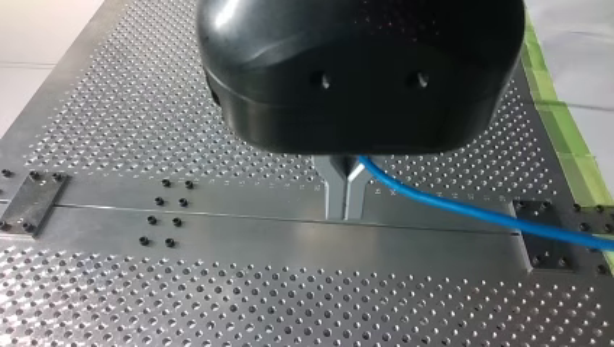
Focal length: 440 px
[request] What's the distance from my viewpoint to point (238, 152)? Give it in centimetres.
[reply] around 61.6 centimetres
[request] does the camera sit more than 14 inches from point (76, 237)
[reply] yes
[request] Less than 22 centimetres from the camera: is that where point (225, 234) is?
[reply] no
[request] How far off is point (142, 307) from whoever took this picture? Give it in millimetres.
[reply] around 465 millimetres
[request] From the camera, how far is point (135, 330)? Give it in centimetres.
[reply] around 44.8 centimetres
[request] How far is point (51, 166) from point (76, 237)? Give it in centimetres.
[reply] around 13.4 centimetres
